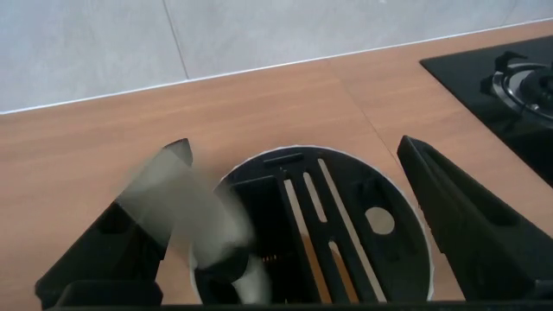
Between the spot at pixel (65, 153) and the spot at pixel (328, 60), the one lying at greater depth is the spot at pixel (328, 60).
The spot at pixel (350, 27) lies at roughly 24.1 inches from the camera.
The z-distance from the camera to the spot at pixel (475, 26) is 27.4 inches.
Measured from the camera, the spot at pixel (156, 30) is 20.4 inches away.
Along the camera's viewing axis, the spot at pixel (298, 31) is 23.1 inches out.
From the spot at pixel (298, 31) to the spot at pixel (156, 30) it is 11.0 inches.
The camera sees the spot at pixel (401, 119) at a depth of 20.4 inches.
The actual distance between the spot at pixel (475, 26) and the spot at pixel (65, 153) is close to 37.4 inches.
